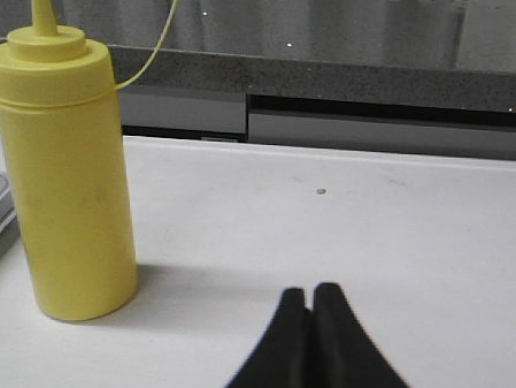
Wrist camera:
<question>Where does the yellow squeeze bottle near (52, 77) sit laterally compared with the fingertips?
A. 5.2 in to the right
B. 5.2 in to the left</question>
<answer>B.</answer>
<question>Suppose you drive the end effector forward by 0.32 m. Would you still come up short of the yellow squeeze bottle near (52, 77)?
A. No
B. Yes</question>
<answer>A.</answer>
